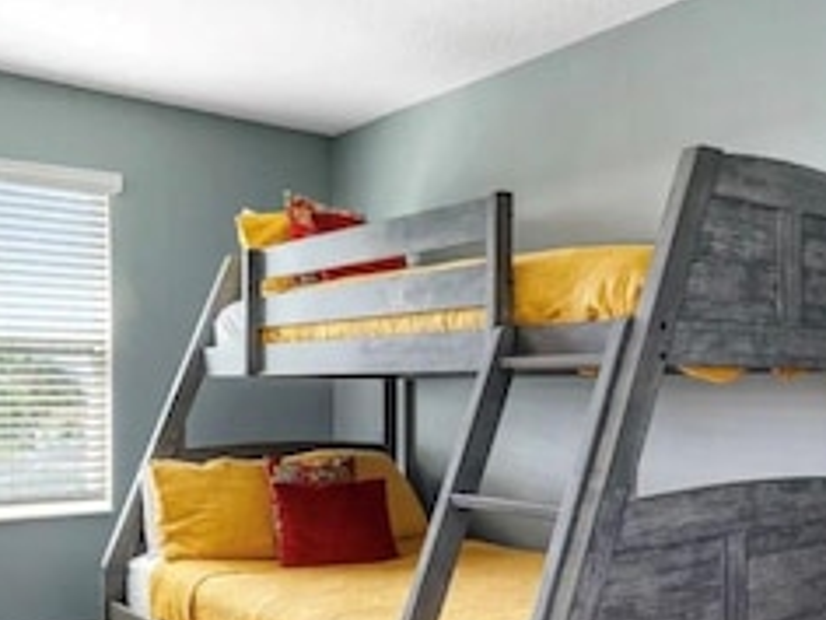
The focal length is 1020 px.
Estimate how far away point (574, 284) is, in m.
2.339
